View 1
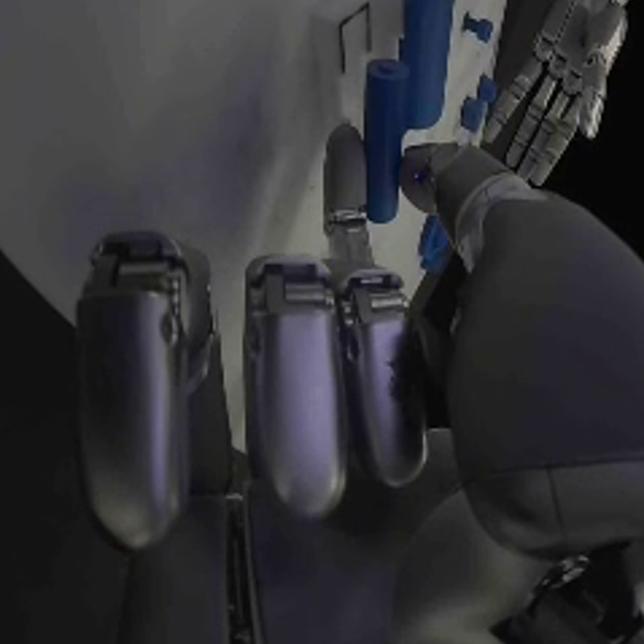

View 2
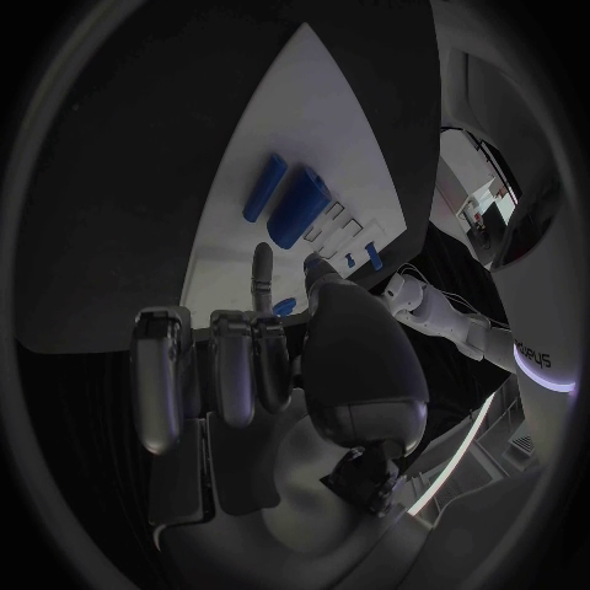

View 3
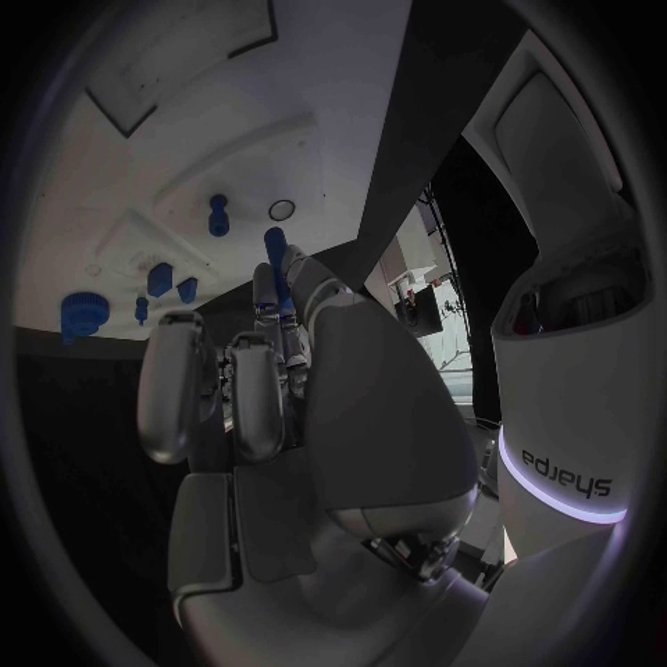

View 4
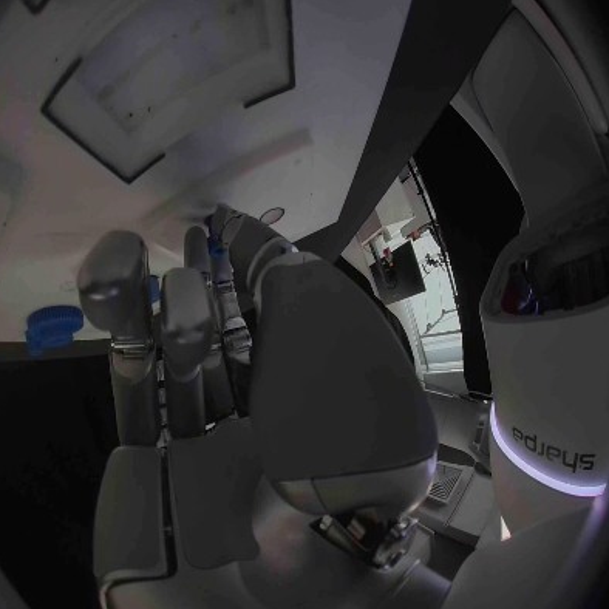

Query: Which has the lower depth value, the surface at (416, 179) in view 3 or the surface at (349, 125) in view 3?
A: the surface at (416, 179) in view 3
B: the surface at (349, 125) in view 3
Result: B: the surface at (349, 125) in view 3
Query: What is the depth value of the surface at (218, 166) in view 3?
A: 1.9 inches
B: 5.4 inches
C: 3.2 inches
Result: C: 3.2 inches
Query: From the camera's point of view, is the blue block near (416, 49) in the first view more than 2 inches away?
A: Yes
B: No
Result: A: Yes
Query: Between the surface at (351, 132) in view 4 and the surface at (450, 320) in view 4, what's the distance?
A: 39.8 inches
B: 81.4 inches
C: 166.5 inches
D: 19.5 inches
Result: C: 166.5 inches
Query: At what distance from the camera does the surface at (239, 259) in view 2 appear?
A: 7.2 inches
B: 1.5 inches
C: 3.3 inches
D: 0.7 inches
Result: A: 7.2 inches
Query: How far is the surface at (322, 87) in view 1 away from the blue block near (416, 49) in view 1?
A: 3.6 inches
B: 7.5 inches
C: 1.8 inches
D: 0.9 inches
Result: C: 1.8 inches
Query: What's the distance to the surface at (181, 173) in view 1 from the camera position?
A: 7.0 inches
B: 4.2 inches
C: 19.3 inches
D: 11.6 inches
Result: B: 4.2 inches
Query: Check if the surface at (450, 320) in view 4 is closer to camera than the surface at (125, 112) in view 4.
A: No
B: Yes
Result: A: No
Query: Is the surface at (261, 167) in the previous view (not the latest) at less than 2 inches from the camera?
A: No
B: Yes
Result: A: No
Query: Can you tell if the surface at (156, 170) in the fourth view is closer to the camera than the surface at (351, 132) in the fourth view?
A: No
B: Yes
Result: B: Yes
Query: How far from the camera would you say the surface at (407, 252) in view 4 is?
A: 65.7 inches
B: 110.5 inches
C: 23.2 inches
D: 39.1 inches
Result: A: 65.7 inches
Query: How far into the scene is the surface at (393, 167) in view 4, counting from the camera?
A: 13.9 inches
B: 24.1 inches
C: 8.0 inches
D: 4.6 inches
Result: C: 8.0 inches
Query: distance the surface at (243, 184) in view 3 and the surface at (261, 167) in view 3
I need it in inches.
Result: 0.6 inches.
